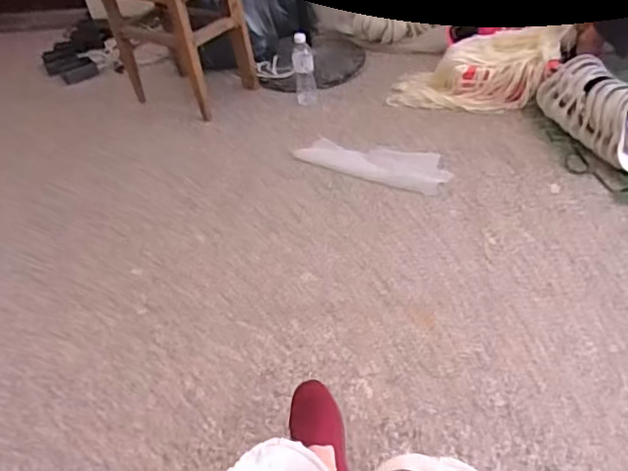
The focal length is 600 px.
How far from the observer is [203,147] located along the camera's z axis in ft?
5.499

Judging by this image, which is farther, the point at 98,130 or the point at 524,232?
the point at 98,130

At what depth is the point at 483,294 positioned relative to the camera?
1.162 m

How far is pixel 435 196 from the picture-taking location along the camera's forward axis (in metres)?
1.412

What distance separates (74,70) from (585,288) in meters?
1.732

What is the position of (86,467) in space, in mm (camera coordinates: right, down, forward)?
(-365, 372, 966)

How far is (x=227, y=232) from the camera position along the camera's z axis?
139.0 centimetres

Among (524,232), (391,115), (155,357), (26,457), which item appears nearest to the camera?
(26,457)

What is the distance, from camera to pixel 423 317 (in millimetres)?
1137

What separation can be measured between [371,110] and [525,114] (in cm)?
43.3

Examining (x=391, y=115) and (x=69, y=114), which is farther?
(x=69, y=114)

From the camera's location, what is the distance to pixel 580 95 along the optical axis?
1512mm

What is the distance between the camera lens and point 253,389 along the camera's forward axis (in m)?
1.053

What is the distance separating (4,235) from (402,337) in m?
0.922

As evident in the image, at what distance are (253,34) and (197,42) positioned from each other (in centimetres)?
26.4

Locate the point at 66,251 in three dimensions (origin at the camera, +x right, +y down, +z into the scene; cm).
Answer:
(-55.0, 3.6, 134.1)

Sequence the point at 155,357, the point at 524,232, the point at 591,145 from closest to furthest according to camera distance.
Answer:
the point at 155,357 < the point at 524,232 < the point at 591,145

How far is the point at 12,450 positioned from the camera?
0.999 metres

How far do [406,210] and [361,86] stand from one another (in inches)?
25.32

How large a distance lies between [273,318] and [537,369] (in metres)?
0.494

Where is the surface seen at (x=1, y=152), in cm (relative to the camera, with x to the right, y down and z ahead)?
(-88.2, -23.3, 170.5)

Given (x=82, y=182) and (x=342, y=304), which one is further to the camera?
(x=82, y=182)

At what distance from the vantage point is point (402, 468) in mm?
474
